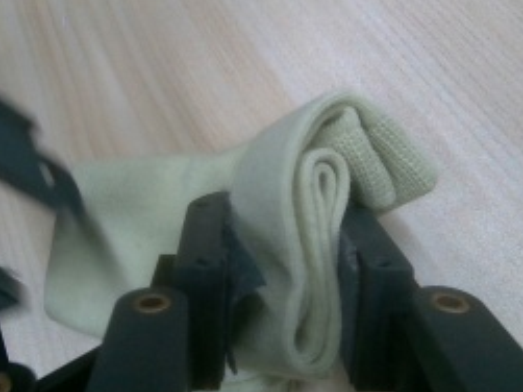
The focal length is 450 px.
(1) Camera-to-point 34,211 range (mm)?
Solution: 141
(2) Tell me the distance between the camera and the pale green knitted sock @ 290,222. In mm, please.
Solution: 77
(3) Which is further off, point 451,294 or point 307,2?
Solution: point 307,2
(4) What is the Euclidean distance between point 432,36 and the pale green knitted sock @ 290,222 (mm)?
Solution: 82
